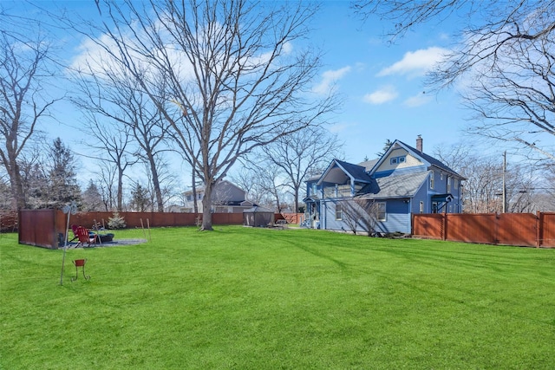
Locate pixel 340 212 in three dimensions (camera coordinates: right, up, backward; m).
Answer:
(5.16, -2.28, -23.28)

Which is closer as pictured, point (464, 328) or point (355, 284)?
point (464, 328)

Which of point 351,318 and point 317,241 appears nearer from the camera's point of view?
point 351,318

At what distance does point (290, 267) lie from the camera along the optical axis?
25.7 ft

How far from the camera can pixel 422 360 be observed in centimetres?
305

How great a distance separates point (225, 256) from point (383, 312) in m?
6.25

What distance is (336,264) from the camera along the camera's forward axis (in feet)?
26.8

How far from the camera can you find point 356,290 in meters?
5.54

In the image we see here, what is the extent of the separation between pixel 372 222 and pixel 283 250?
33.9ft

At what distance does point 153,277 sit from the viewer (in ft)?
21.9

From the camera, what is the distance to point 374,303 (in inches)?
189

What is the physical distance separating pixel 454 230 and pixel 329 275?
13136mm

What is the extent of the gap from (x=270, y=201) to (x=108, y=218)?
4382 centimetres

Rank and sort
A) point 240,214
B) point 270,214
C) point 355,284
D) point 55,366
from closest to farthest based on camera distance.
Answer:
point 55,366 < point 355,284 < point 270,214 < point 240,214

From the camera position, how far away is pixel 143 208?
33500mm

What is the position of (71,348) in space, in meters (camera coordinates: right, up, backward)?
(-2.43, -1.94, -3.35)

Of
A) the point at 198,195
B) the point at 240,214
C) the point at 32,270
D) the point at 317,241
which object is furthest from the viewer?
the point at 198,195

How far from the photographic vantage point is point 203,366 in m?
2.95

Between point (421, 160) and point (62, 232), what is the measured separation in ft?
72.8

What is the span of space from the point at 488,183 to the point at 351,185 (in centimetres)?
2671

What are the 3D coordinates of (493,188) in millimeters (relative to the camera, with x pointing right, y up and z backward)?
(28695, -460, -37656)

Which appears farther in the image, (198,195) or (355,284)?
(198,195)

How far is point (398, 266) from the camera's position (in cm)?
792
